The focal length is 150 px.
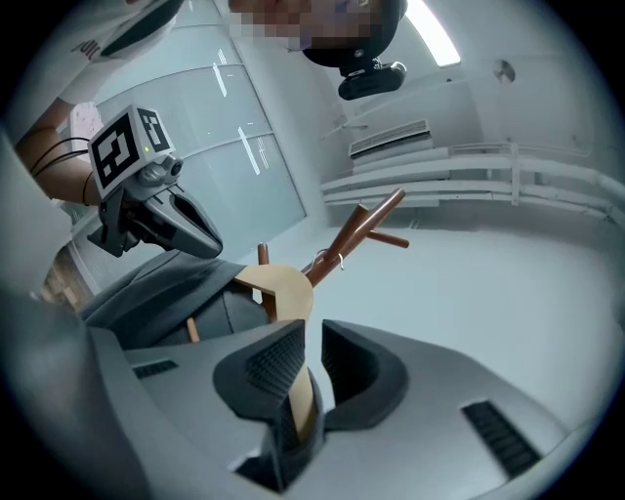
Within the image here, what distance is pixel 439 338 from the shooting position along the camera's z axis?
0.291m

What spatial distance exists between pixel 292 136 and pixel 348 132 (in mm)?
507

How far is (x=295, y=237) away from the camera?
1.190 m

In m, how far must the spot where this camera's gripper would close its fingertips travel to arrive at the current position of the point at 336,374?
0.045

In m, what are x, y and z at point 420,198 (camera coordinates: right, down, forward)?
(0.595, -0.282, 0.693)

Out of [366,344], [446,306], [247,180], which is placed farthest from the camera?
[247,180]

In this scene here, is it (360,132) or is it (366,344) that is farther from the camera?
(360,132)

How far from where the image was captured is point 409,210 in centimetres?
90.5

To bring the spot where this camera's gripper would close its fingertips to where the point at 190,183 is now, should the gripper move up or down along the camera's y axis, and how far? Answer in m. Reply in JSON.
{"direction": "up", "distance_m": 0.491}

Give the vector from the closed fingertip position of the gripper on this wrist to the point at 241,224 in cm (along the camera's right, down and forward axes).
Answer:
(-50.7, -23.4, 88.3)

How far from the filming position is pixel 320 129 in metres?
1.130

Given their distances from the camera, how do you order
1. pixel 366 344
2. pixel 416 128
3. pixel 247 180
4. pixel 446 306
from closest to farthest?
1. pixel 366 344
2. pixel 446 306
3. pixel 416 128
4. pixel 247 180

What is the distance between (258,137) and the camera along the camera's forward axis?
0.935m

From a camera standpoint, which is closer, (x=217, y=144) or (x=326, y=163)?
(x=217, y=144)

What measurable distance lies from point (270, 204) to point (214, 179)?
446 mm

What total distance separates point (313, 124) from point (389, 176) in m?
0.878

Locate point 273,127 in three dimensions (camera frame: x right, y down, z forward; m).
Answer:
(-0.313, -0.968, 0.955)

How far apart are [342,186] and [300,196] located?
1.146 ft

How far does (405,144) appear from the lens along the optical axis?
70.1 centimetres

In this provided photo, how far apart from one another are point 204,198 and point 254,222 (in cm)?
38.5

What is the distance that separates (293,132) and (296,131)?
29 millimetres

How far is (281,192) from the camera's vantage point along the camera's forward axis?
110.6cm

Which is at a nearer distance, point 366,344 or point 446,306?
point 366,344

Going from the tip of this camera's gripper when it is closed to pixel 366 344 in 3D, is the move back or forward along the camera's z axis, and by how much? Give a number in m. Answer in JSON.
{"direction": "back", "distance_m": 0.045}

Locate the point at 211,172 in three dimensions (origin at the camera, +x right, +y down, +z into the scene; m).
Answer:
(-0.696, -0.526, 0.823)

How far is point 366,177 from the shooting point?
0.866 m

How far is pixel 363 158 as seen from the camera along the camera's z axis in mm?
884
